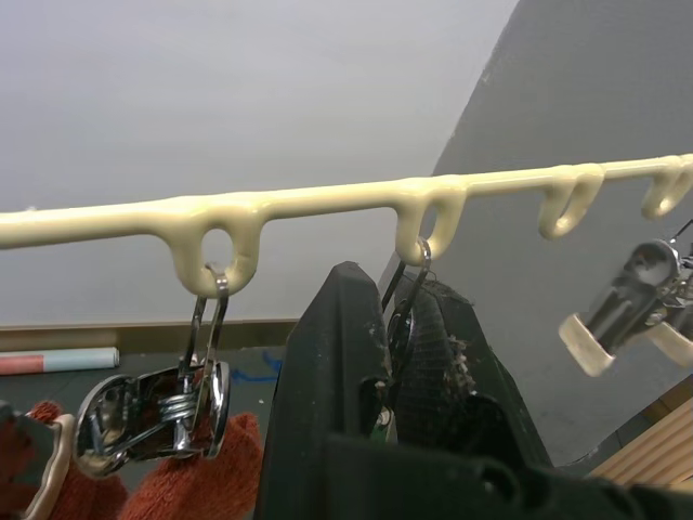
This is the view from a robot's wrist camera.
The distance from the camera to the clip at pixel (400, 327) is 9 cm.
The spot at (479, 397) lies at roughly 6 cm from the camera.
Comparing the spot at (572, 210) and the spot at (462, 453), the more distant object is the spot at (572, 210).
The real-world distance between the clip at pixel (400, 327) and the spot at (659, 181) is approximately 10 cm.
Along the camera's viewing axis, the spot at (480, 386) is 6 cm out.
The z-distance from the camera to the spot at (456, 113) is 81 cm.
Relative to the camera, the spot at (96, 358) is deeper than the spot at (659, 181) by 70 cm.
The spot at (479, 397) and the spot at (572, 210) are 7 cm apart.
